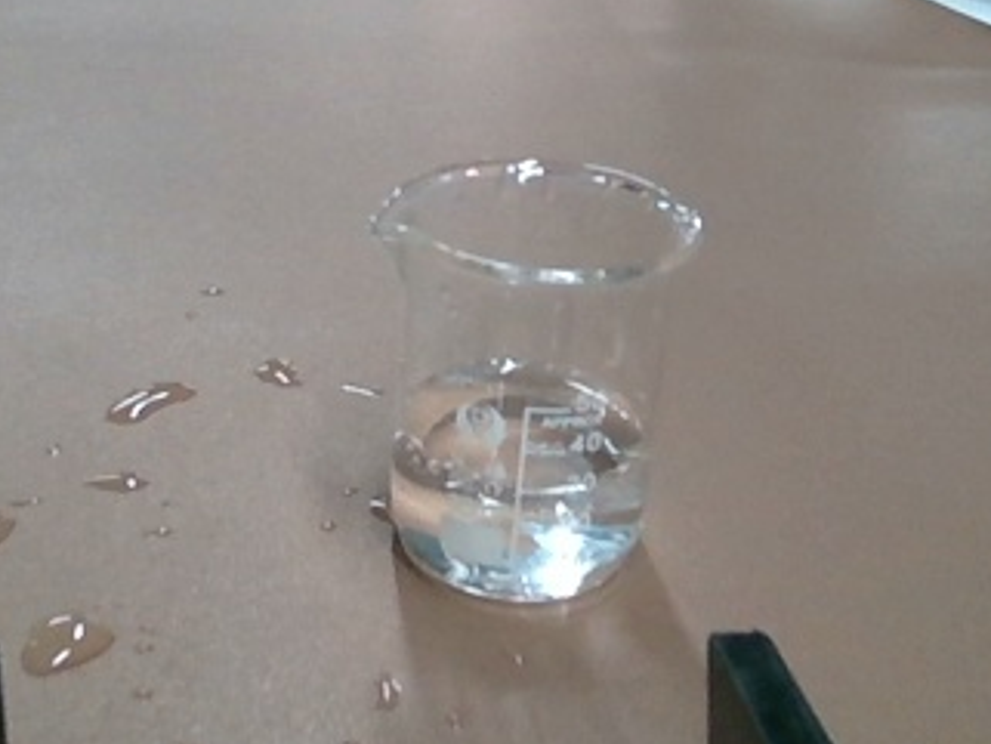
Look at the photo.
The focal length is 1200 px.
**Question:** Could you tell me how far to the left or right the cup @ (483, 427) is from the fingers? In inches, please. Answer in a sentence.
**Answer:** The side offset from the fingertips to the cup @ (483, 427) works out to 0.7 in right.

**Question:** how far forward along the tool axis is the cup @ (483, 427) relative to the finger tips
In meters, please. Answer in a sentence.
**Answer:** The forward distance from the fingertips along the gripper's axis to the cup @ (483, 427) is 0.028 m.

